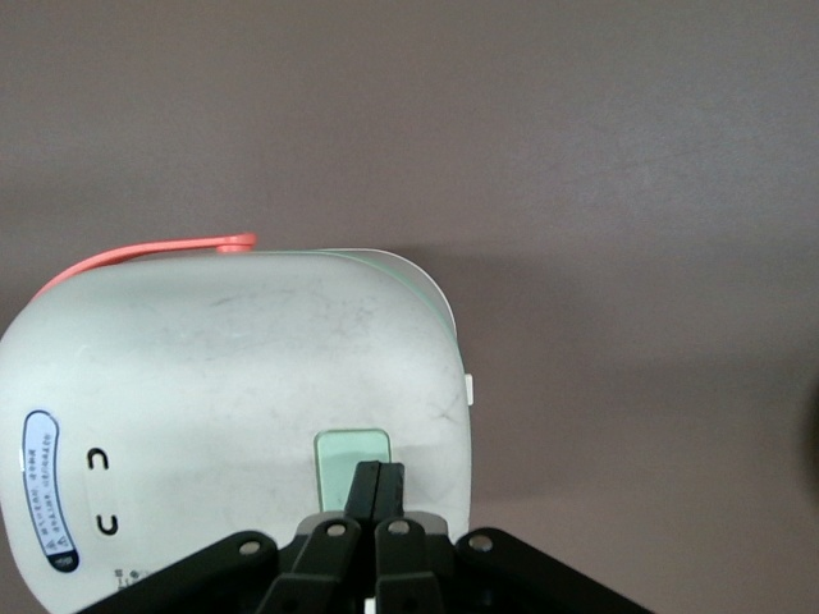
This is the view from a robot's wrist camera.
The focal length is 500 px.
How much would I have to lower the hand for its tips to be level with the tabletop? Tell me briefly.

The tool tip's height over the tabletop is 7.8 inches.

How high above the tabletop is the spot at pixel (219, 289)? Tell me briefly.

The spot at pixel (219, 289) is 7.1 inches above the tabletop.

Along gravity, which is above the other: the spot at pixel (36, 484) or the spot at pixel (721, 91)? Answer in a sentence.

Of the spot at pixel (36, 484) and the spot at pixel (721, 91), the spot at pixel (36, 484) is higher.

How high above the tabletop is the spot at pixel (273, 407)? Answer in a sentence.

Relative to the tabletop, the height of the spot at pixel (273, 407) is 7.4 inches.

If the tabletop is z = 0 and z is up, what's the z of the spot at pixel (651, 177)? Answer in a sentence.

Relative to the tabletop, the height of the spot at pixel (651, 177) is 0.0 inches.

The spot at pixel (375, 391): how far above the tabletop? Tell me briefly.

The spot at pixel (375, 391) is 7.2 inches above the tabletop.

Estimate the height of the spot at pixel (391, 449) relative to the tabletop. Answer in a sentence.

Measured up from the tabletop, the spot at pixel (391, 449) is at 7.2 inches.

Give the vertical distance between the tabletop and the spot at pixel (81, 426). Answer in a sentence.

Measured up from the tabletop, the spot at pixel (81, 426) is at 7.5 inches.

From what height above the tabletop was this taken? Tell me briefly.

The lens's height over the tabletop is 13.4 inches.

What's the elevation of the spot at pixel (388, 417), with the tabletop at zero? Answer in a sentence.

Relative to the tabletop, the height of the spot at pixel (388, 417) is 7.2 inches.

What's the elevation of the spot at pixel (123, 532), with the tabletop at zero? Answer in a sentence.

Measured up from the tabletop, the spot at pixel (123, 532) is at 7.4 inches.

